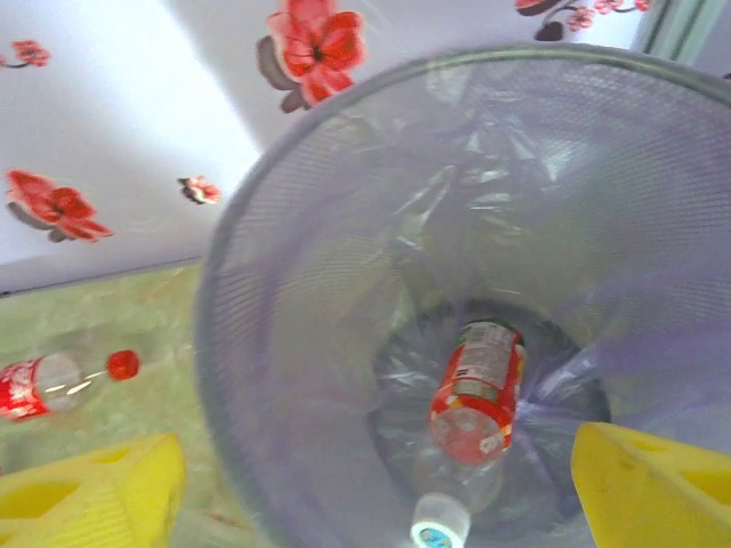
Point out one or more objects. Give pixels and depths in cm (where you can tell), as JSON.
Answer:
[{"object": "red-labelled bottle", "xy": [474, 394], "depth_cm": 30.8}, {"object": "bin", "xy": [227, 263]}]

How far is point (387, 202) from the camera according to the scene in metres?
0.298

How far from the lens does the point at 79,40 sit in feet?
1.071

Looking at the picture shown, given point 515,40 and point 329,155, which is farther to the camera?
point 515,40

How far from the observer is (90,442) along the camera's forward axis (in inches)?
18.05

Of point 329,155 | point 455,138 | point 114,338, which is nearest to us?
point 329,155

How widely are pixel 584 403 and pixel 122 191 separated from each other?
49.5 cm

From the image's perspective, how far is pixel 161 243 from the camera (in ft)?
1.771

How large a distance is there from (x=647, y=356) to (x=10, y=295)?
2.380ft

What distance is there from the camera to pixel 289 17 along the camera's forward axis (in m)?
0.328

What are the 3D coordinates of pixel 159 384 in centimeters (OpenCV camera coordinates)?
(-22.6, 11.8, 47.8)

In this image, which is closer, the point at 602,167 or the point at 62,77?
the point at 602,167

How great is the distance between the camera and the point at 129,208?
1.583ft

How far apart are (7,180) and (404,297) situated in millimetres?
405

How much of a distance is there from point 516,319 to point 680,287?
0.149 m

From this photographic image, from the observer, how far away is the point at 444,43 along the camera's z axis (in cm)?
35.9

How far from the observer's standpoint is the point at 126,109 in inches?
14.94

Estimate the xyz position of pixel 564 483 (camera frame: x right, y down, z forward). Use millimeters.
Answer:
(165, 176, 370)
